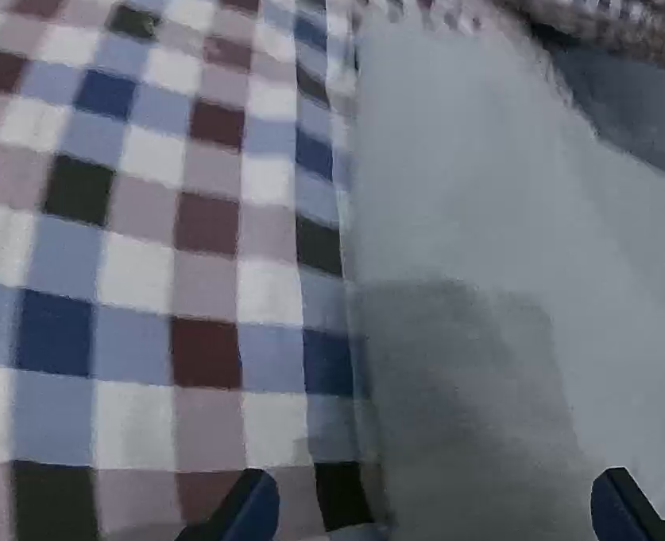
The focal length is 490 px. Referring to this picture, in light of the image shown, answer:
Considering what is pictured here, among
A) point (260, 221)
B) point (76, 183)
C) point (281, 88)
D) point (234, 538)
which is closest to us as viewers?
point (234, 538)

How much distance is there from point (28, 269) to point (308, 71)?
0.616ft

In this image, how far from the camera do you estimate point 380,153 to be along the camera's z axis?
25.6cm

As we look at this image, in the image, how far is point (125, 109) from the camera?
17.9cm

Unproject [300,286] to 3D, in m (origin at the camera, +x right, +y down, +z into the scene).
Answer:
(-0.013, 0.006, 0.197)

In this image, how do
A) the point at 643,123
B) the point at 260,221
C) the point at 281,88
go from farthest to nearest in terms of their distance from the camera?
the point at 643,123
the point at 281,88
the point at 260,221

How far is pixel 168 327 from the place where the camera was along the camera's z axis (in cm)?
15.4

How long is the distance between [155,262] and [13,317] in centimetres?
5.4

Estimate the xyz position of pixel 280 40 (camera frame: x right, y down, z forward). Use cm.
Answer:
(-3.5, -13.2, 25.9)

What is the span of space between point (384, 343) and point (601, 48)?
86.8cm

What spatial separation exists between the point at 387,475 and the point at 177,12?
23.9 centimetres

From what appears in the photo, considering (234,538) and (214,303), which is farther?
(214,303)

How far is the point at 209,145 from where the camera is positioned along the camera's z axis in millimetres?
199

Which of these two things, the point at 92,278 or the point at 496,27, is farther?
the point at 496,27

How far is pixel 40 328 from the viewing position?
12.7 cm

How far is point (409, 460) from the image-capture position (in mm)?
172

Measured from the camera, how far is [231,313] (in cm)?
17.2

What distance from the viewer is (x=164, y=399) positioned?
0.14 meters

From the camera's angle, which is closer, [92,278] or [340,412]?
[92,278]

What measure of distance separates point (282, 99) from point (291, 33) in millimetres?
61

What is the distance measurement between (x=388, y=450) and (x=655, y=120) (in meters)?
0.82

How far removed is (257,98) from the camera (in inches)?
9.01

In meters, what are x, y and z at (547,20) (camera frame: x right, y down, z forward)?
(0.341, -0.448, 0.706)
